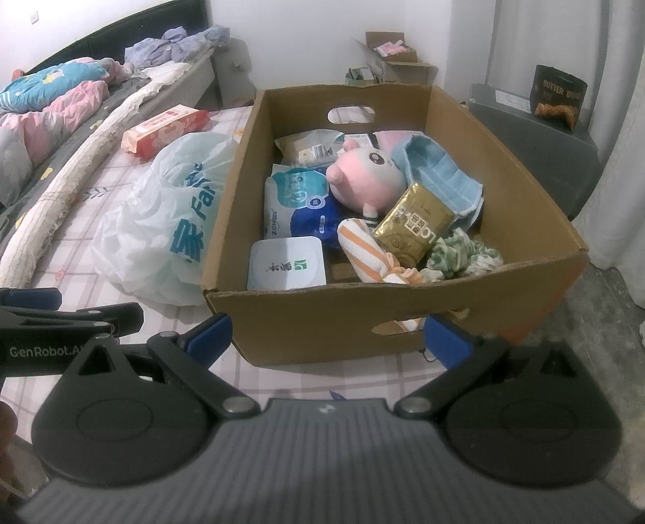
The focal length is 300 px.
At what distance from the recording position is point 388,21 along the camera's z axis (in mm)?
1469

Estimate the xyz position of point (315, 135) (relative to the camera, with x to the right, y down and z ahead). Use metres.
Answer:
(-0.021, -0.185, 0.459)

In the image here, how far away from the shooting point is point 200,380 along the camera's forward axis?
0.063 m

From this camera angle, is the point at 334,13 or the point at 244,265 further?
the point at 334,13

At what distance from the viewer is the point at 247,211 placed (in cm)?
27.7

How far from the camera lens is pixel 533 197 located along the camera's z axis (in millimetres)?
243

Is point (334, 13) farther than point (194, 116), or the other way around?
point (334, 13)

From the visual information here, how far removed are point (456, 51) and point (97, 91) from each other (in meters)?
1.654

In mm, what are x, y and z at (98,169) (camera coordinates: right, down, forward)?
(-555, -197, 552)

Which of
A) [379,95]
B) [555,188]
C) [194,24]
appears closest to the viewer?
[379,95]

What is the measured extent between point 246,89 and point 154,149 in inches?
60.58

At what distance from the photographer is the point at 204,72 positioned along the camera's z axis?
134.4 centimetres

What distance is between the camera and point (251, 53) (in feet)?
5.304

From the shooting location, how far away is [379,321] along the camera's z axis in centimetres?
20.8

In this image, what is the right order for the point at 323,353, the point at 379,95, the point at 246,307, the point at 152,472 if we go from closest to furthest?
the point at 152,472
the point at 246,307
the point at 323,353
the point at 379,95

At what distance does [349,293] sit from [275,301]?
4.5cm

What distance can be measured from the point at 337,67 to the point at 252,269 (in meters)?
1.907

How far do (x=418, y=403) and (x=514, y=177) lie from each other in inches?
11.90

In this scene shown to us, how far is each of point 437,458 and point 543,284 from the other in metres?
0.221

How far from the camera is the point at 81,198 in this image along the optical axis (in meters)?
0.485

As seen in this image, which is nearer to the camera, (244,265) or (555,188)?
(244,265)

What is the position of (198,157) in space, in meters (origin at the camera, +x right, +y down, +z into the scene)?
(-0.151, -0.108, 0.316)

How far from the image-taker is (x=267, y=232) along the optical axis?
1.067 feet
